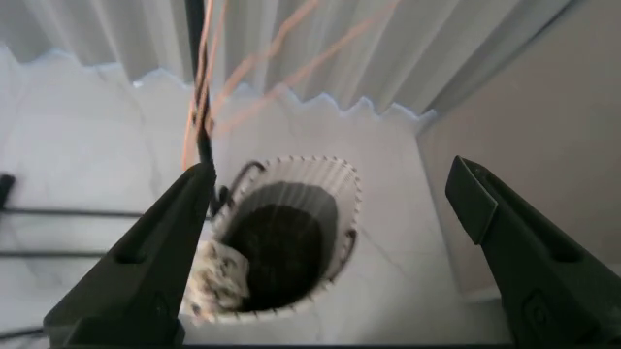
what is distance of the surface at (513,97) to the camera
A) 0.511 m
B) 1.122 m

B

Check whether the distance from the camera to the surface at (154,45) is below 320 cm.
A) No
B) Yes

B

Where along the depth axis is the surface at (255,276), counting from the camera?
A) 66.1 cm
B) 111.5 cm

B

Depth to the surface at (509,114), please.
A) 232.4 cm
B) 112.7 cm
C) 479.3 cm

B

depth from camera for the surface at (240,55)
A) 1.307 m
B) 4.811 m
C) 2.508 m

A

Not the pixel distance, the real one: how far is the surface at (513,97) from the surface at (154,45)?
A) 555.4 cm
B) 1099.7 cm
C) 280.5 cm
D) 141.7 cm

D

